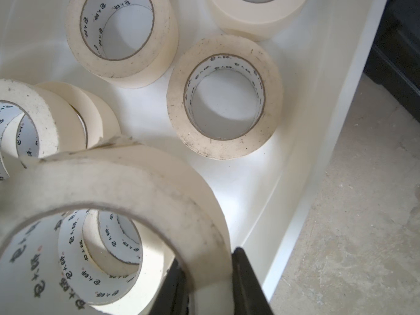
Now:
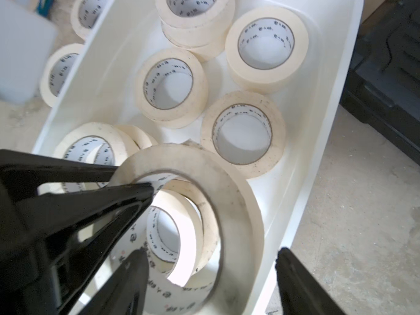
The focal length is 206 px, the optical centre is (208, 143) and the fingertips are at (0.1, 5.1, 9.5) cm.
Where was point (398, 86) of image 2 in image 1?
out of view
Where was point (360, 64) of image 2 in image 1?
out of view
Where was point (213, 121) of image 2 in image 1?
[184, 78]
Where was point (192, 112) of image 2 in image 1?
[154, 64]
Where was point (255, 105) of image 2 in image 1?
[244, 57]
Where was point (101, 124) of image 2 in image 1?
[11, 83]
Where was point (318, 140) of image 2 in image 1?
[334, 116]
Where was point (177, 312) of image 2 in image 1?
out of view
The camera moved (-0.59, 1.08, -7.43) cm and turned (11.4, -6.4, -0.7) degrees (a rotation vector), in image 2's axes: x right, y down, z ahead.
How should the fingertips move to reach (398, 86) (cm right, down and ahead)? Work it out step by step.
Same point in image 1: out of view, so can't triangulate
Depth ≈ 22.2 cm
Right of the camera ≈ 20.5 cm
Down from the camera ≈ -5.7 cm
From the fingertips = (right, down, depth) - fingertips = (20.5, -5.7, 22.2) - (0.1, 5.1, 9.5) = (20.4, -10.8, 12.7) cm
Between the fingers? no
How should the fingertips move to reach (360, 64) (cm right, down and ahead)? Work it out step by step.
Same point in image 1: out of view, so can't triangulate
Depth ≈ 23.4 cm
Right of the camera ≈ 17.3 cm
Down from the camera ≈ -8.4 cm
From the fingertips = (right, down, depth) - fingertips = (17.3, -8.4, 23.4) - (0.1, 5.1, 9.5) = (17.2, -13.5, 13.9) cm
Between the fingers? no
